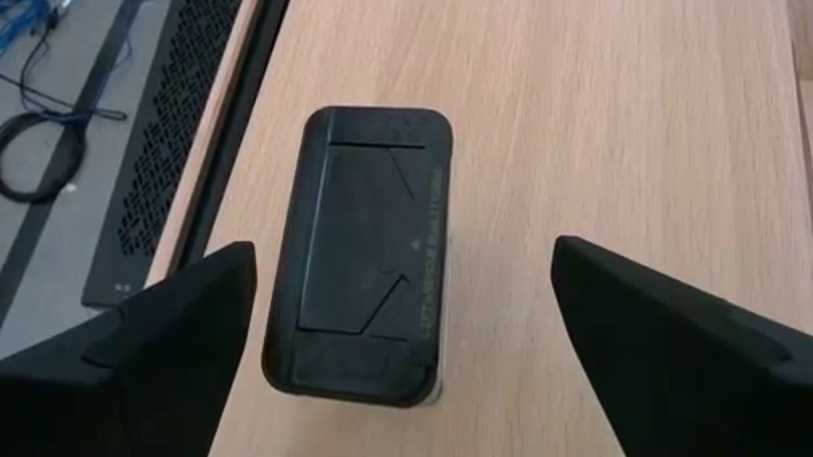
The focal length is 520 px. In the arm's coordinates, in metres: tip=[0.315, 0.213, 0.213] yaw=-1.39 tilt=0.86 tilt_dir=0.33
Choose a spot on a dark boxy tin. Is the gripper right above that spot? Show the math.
Dark boxy tin: pixel (361, 248)
Going straight down, the gripper lands at: (413, 263)
Gap right in the picture ≈ -0.008 m
Gap up in the picture ≈ -0.003 m
Picture right, in the arm's axes = (cos(yaw), sin(yaw)) = (cos(-1.39), sin(-1.39)) = (0.180, -0.984)
Picture up, in the arm's axes = (-sin(yaw), cos(yaw)) = (0.984, 0.180)
Move = gap right × picture right + gap up × picture up = -0.008 × (0.180, -0.984) + (-0.003) × (0.984, 0.180) = (-0.004, 0.007) m
New position = tip + move = (0.315, 0.213) + (-0.004, 0.007) = (0.311, 0.220) m
Length of the move = √((-0.004)² + 0.007²) = 0.008 m
Lined up (within 0.02 m)? 0.008 < 0.02, so yes
